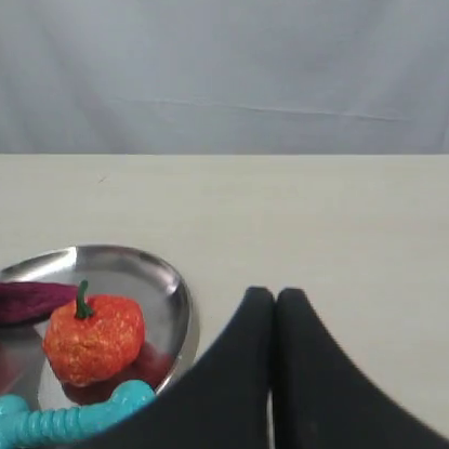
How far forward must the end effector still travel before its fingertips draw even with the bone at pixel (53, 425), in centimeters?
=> 19.6
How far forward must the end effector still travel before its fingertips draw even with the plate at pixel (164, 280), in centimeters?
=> 36.6
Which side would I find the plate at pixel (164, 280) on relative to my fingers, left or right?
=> left
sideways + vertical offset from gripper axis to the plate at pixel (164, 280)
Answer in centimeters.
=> left 9.4 and down 19.3
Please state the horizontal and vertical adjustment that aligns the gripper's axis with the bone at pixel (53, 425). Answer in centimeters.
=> left 14.5 and down 21.0
